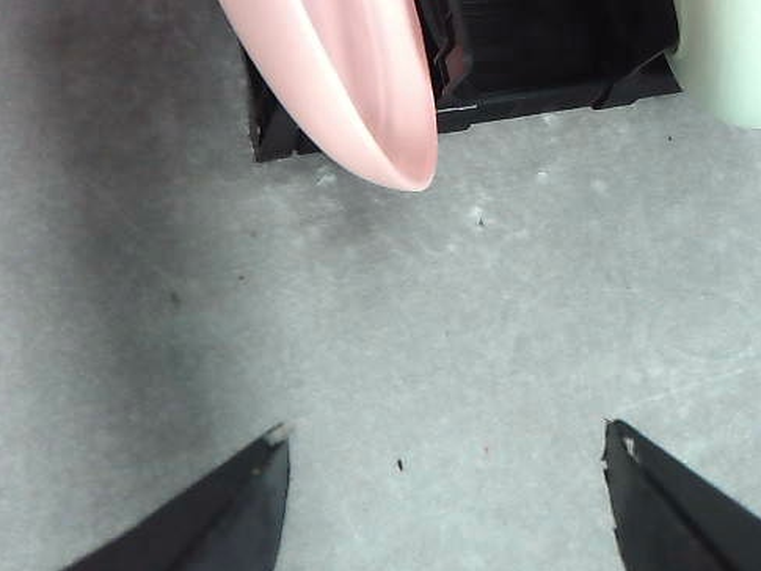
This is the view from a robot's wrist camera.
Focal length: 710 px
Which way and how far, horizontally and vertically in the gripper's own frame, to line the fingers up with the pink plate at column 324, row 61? It's 3.3 centimeters left and 5.8 centimeters up.
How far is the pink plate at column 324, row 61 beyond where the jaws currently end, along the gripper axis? Approximately 8.5 centimeters.
